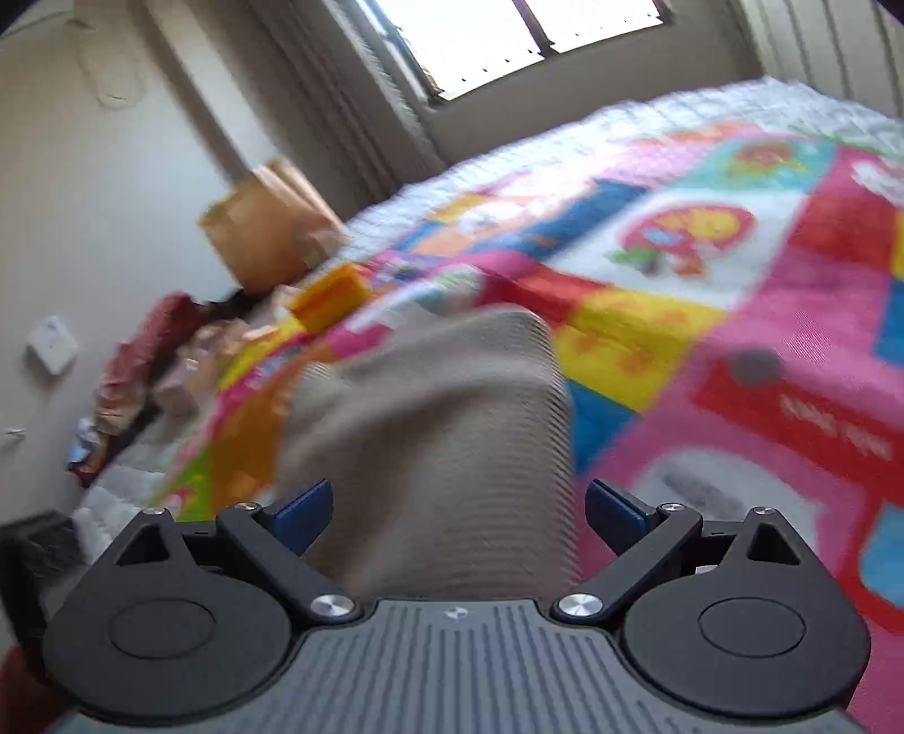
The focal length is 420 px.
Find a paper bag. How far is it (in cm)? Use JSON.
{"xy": [266, 232], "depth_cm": 98.3}
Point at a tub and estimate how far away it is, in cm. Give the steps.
Pixel: (331, 297)
Edge pixels: (299, 322), (362, 274)
Size in pixels = sqrt((362 - 299)**2 + (322 - 274)**2) = 79 px
Real size ~ 11.4 cm
Depth = focal length * real size / size in pixels = 420 * 11.4 / 79 = 60.6 cm
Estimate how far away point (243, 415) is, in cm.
43.7
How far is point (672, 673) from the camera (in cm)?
3.9
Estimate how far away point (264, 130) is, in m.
1.634
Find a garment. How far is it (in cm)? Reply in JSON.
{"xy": [441, 424], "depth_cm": 16.4}
